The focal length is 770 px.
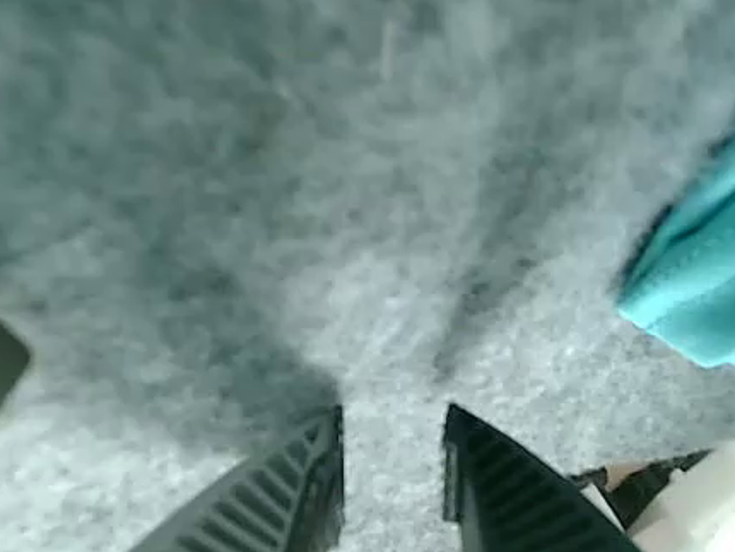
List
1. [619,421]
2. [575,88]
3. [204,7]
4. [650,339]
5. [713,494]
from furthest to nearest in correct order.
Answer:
[713,494], [619,421], [650,339], [575,88], [204,7]

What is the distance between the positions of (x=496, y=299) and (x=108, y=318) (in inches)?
2.13

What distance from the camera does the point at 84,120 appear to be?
2.73 inches

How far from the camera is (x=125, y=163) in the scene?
74mm

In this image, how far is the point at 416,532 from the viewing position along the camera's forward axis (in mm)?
164

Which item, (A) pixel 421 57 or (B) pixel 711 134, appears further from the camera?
(B) pixel 711 134

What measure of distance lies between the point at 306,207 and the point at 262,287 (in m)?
0.012

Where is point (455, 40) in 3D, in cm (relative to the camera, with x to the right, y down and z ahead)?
(0.9, -2.4, 7.8)

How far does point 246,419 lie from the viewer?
109mm

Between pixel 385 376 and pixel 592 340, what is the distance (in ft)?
0.134

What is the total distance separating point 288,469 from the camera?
10.6 centimetres

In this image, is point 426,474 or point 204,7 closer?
point 204,7

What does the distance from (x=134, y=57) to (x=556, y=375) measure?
95mm

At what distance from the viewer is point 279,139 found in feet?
0.256

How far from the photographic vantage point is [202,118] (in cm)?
7.3

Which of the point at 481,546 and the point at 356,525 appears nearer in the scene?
the point at 481,546

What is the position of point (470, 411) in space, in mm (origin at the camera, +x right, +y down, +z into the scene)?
(18, 24, 135)

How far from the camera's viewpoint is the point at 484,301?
11.2 cm

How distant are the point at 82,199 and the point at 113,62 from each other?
0.014 m

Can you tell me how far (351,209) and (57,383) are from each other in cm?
3.9

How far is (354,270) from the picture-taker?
9.6 cm

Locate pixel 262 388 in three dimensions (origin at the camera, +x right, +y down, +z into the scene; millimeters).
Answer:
(-14, 15, 106)

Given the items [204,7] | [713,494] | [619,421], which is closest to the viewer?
[204,7]
